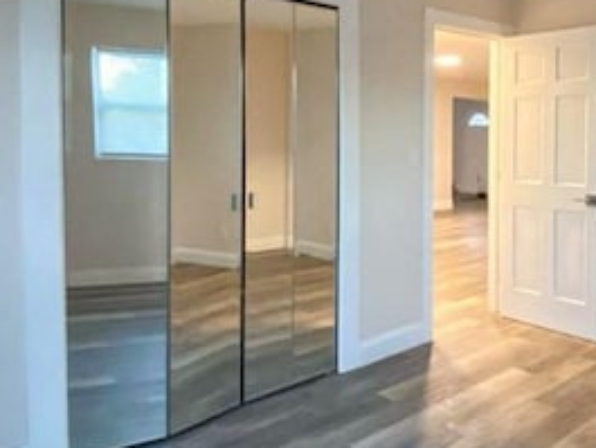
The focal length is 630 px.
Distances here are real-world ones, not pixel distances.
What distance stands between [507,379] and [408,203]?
47.8 inches

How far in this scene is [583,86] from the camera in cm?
383

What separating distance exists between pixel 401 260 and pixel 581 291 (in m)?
1.28

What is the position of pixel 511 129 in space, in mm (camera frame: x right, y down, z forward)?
(1584, -695, 4346)

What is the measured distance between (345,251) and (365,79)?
101cm

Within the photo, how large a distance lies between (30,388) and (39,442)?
230mm

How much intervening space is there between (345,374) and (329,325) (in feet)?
0.99

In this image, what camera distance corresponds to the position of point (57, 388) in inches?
111

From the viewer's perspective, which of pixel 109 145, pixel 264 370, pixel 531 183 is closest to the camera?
pixel 109 145

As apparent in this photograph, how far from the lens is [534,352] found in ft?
12.6

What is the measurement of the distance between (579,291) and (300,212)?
2.02 meters

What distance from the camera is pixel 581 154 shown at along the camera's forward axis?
3890 mm

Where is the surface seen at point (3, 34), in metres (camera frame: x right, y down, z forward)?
(-1.07, -0.72, 2.55)

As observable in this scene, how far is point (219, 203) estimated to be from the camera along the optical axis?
3.23 m

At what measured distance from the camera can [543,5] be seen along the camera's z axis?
416 centimetres

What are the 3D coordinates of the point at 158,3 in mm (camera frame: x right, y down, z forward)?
(-588, -986, 2868)

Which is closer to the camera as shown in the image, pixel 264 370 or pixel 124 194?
pixel 124 194

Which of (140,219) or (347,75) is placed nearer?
(140,219)

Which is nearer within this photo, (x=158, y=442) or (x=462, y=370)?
(x=158, y=442)

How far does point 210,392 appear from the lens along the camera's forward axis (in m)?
3.31

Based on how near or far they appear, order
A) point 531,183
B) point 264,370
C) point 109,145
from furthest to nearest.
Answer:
point 531,183 → point 264,370 → point 109,145

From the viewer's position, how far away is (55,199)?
8.85ft

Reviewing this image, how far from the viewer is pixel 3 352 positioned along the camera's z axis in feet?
8.81
